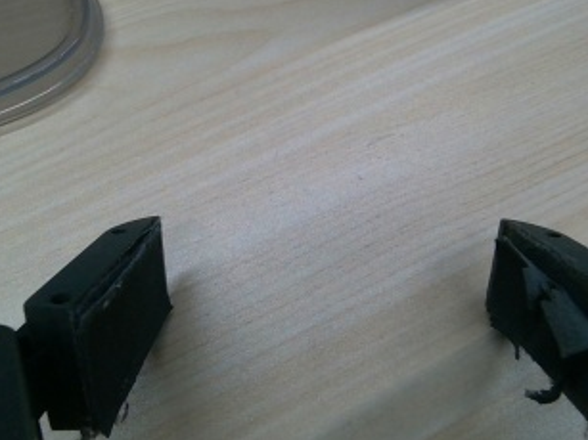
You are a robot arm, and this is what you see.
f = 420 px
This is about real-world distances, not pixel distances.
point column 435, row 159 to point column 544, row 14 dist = 3.3 in
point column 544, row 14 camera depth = 6.1 in
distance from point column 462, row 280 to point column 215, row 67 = 4.0 in
